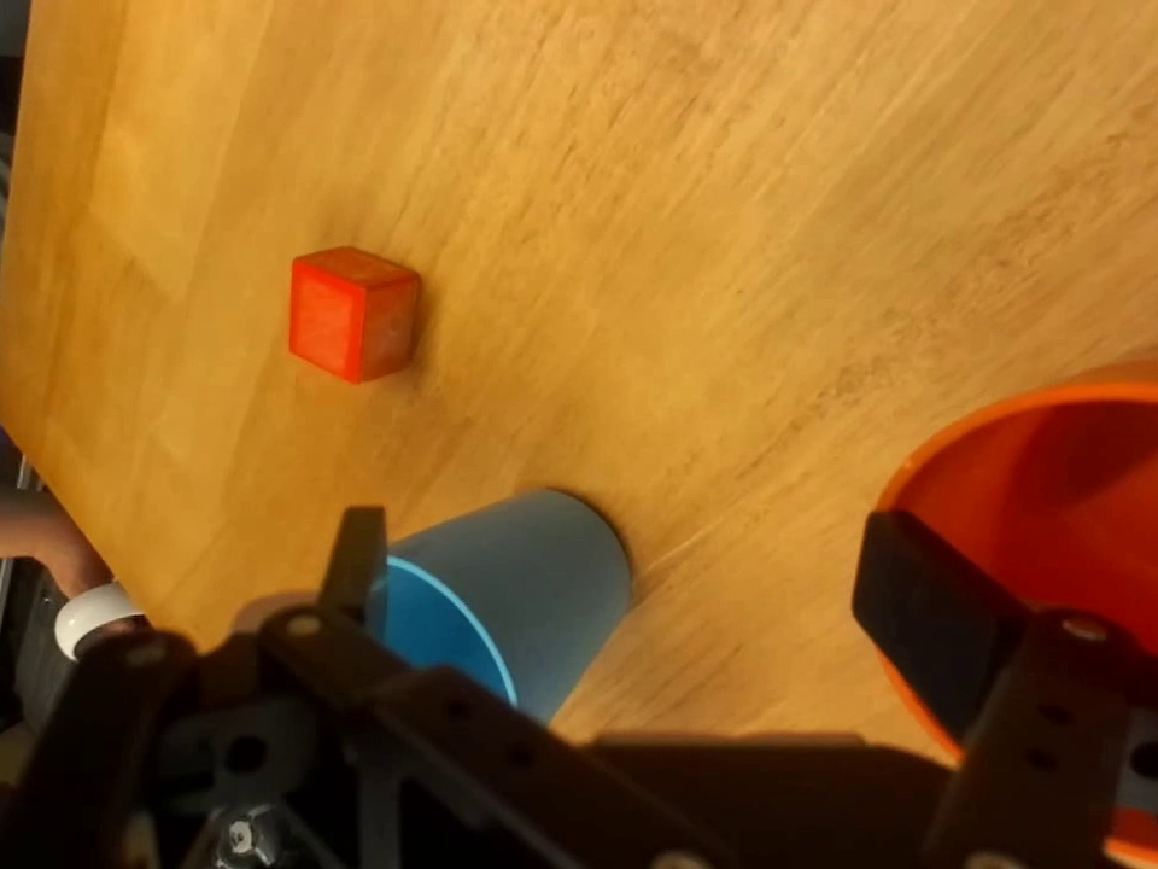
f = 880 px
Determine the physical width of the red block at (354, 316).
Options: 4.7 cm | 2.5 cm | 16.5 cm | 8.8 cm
4.7 cm

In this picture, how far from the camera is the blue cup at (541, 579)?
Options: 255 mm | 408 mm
255 mm

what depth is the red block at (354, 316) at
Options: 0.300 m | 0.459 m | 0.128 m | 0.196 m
0.300 m

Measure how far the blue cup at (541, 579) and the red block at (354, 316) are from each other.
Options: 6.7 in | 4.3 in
4.3 in

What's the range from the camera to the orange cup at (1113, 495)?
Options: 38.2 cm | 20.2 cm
20.2 cm

